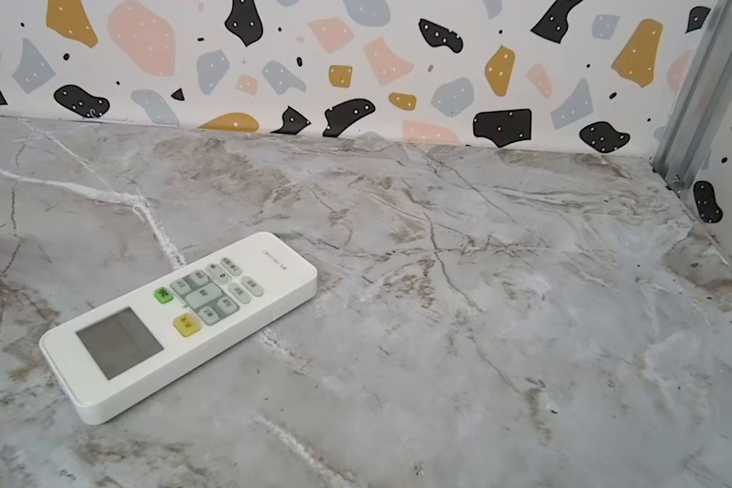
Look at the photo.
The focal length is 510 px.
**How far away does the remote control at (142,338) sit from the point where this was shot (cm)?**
24.0 cm

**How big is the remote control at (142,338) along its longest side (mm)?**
128 mm

